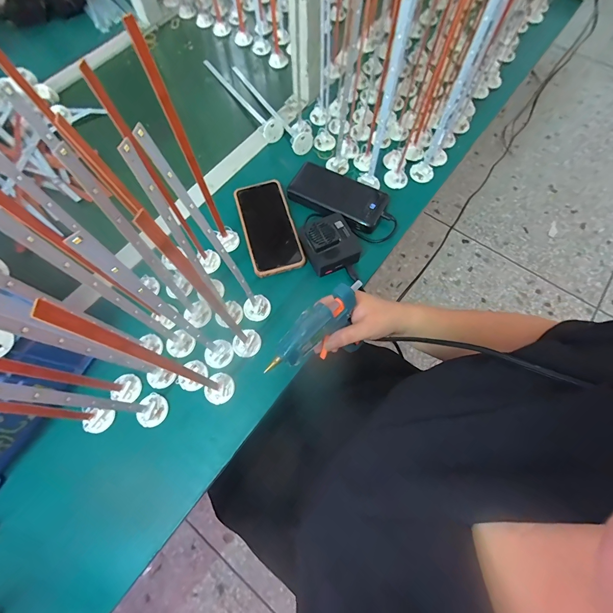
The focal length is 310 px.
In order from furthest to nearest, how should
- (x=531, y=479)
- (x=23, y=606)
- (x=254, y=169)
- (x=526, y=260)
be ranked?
(x=526, y=260) > (x=254, y=169) > (x=23, y=606) > (x=531, y=479)

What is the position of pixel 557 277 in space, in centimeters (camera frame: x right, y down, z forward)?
(100.3, -11.5, 125.5)

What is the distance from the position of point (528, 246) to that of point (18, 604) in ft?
5.48

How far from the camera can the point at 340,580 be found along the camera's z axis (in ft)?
0.65

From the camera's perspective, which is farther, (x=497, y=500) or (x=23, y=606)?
(x=23, y=606)

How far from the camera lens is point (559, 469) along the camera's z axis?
18.5 centimetres

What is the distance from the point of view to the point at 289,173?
55.5 cm

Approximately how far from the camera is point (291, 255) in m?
0.48

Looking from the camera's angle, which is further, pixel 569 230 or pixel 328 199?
pixel 569 230

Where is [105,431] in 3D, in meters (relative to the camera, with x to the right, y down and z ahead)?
(-0.258, 0.160, 0.403)

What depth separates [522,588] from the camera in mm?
152

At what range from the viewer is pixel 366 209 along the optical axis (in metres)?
0.49

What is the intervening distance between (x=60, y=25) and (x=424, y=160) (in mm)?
865

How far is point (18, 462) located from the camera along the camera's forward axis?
1.284 ft

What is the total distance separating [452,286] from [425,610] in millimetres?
1228

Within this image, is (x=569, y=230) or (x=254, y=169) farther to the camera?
(x=569, y=230)

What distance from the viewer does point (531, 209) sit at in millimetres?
1375

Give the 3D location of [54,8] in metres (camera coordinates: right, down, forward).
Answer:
(-0.562, -0.666, 0.700)

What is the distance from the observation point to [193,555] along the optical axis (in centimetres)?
95.7

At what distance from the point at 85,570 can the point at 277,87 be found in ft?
2.89

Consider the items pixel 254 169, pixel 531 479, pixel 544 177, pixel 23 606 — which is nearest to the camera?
pixel 531 479

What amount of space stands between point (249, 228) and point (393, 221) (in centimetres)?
23.0

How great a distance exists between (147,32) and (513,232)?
1.42 metres
